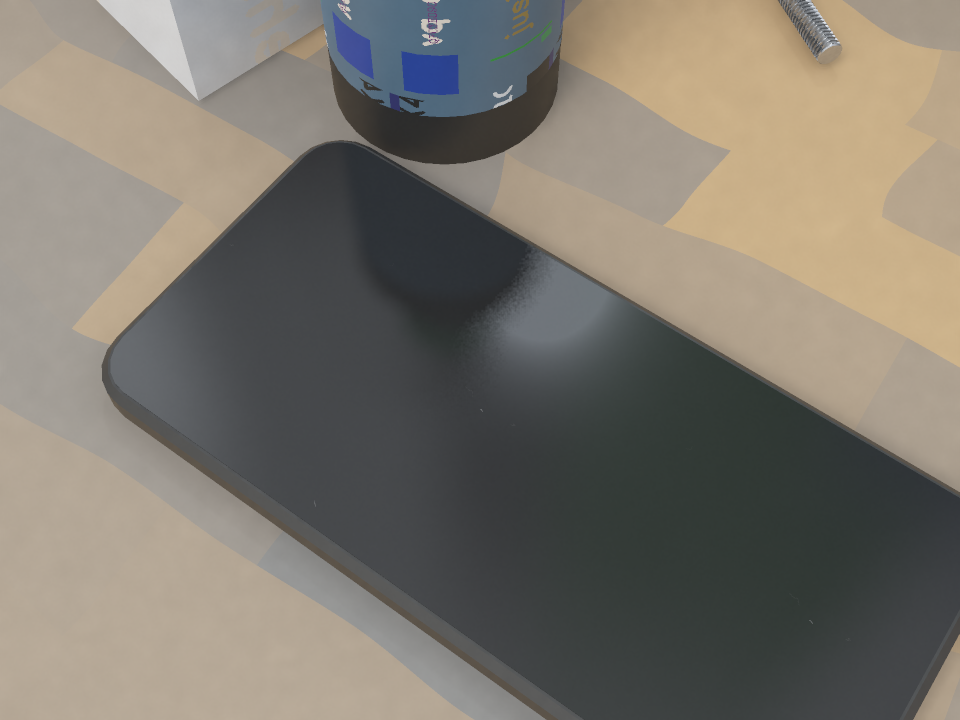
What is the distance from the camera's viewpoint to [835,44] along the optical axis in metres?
0.27

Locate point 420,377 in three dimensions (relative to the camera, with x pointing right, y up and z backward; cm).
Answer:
(-1.1, -0.3, -22.4)

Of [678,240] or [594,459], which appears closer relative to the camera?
[594,459]

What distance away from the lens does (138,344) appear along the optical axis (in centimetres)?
22.8

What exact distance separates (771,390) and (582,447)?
36mm

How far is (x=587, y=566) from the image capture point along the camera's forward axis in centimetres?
20.7

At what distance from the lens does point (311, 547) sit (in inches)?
8.38

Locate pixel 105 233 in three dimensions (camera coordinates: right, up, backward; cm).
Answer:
(-7.6, 2.6, -25.0)

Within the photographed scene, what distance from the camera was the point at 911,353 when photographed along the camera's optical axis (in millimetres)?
237

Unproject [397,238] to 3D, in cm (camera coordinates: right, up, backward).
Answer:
(-1.6, 2.4, -24.0)

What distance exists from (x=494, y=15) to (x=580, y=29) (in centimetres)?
5.8

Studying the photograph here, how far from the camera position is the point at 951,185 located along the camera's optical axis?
0.26 metres

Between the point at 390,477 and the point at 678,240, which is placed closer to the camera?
the point at 390,477

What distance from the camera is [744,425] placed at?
0.22m

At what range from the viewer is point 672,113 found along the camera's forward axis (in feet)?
0.87

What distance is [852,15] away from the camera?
280 millimetres

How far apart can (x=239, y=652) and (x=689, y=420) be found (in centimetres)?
8.7

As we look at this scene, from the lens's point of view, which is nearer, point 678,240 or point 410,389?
point 410,389

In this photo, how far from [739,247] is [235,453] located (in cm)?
10.7

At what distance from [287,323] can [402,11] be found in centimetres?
6.0

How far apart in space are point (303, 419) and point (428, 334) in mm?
28
